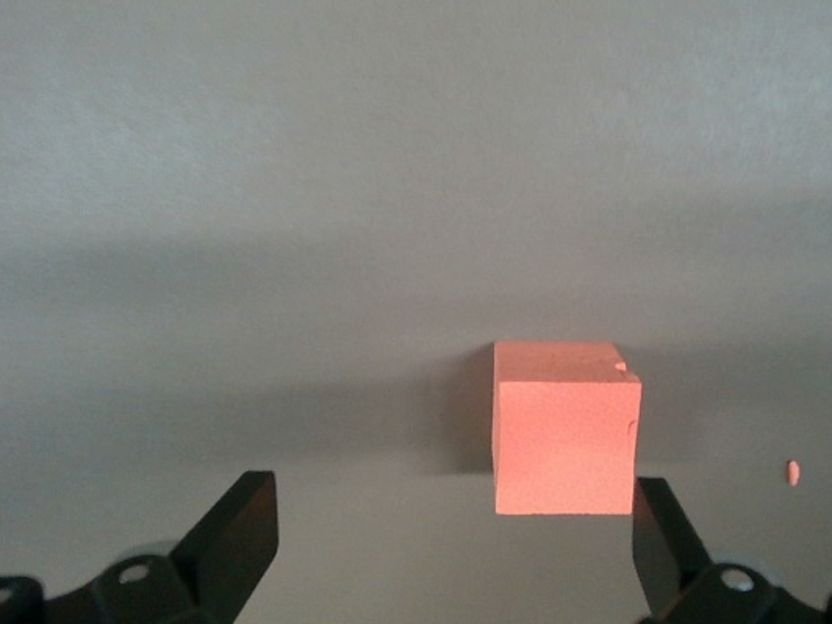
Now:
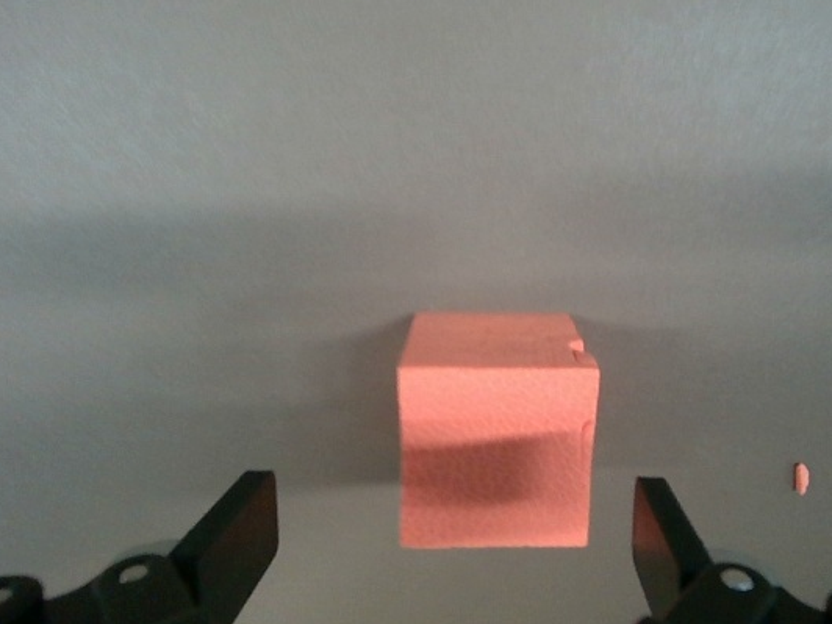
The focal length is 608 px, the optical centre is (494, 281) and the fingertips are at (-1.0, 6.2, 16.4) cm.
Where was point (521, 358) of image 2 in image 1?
[584, 375]
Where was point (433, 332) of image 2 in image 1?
[512, 356]
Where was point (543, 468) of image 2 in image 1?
[600, 458]
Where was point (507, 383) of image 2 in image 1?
[575, 394]
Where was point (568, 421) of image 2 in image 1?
[618, 423]
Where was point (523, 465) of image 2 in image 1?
[585, 456]
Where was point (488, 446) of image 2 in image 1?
[561, 442]
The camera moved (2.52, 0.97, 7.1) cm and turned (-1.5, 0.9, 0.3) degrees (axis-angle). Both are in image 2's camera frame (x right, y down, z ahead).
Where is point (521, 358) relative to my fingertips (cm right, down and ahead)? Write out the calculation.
Match in image 1: (584, 375)
Lens distortion: small
With the camera's turn undone = (584, 375) rotated by (1.5, -0.9, -0.3) degrees = (574, 358)
Disparity in x = 574 - 521 = 53 px
Pixels from centre = 574 - 494 = 80 px
Depth = (focal length * move right - pixels from centre * move ahead) / disparity = (608 * 2.52 - 80 * 7.1) / 53 = (1532.16 - 568) / 53 = 964.16 / 53 = 18.2 cm
Right of the camera = (x - centre x) * depth / focal length = (521 - 494) * 18.2 / 608 = 0.8 cm
Down from the camera = (y - centre y) * depth / focal length = (358 - 281) * 18.2 / 608 = 2.3 cm
Offset = (right, down, depth) - fingertips = (0.8, 2.3, 18.2) - (-1.0, 6.2, 16.4) = (1.8, -3.9, 1.8) cm
Between the fingers? no
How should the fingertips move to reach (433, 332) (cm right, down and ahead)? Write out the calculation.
Match in image 1: (512, 356)
Lens distortion: small
With the camera's turn undone = (512, 356) rotated by (1.5, -0.9, -0.3) degrees = (503, 340)
Disparity in x = 503 - 433 = 70 px
Pixels from centre = 503 - 494 = 9 px
Depth = (focal length * move right - pixels from centre * move ahead) / disparity = (608 * 2.52 - 9 * 7.1) / 70 = (1532.16 - 63.9) / 70 = 1468.26 / 70 = 21.0 cm
Right of the camera = (x - centre x) * depth / focal length = (433 - 494) * 21.0 / 608 = -2.1 cm
Down from the camera = (y - centre y) * depth / focal length = (332 - 281) * 21.0 / 608 = 1.8 cm
Offset = (right, down, depth) - fingertips = (-2.1, 1.8, 21.0) - (-1.0, 6.2, 16.4) = (-1.1, -4.4, 4.6) cm
Between the fingers? no
